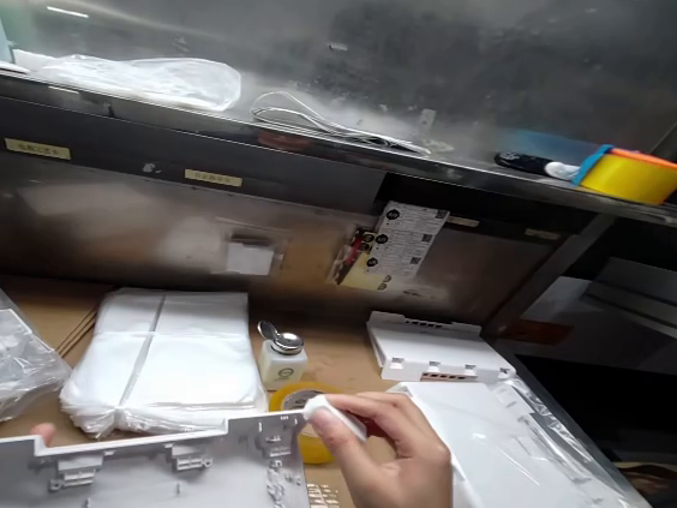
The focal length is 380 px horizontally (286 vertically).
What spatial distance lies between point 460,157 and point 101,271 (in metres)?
0.60

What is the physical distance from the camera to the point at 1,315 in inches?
14.86

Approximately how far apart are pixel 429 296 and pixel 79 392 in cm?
58.2

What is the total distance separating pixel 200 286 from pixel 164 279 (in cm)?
6.2

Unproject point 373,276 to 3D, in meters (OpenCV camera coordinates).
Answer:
(0.057, 0.056, 0.652)

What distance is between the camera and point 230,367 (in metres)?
0.45

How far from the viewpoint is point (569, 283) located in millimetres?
902

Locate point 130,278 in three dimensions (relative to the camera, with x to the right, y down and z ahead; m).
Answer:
(-0.358, 0.057, 0.609)

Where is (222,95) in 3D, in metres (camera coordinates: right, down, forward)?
(-0.115, -0.200, 0.389)

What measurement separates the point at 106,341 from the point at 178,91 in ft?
1.25

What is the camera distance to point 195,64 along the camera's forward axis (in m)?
0.38

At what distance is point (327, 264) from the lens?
2.123 feet

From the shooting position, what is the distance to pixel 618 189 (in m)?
0.48

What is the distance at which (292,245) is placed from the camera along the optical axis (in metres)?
0.62

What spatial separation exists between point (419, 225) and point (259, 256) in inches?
10.01

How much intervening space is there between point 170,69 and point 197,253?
35.5 centimetres

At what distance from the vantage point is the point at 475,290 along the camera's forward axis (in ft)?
2.44

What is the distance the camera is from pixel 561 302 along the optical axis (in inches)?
36.00
